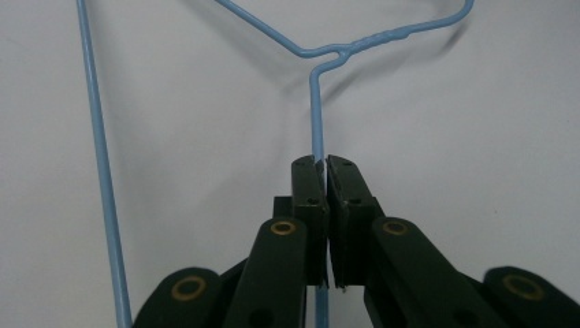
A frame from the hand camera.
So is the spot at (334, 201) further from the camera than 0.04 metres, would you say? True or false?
True.
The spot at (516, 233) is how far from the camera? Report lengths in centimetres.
The camera is 12 centimetres from the spot at (516, 233).
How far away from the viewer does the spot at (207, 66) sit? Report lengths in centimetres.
Maybe 16 centimetres.
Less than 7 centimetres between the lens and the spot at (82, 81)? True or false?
False.
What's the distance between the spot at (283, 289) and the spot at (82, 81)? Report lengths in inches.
Straight line: 7 inches.
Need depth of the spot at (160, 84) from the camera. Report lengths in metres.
Roughly 0.16 metres.
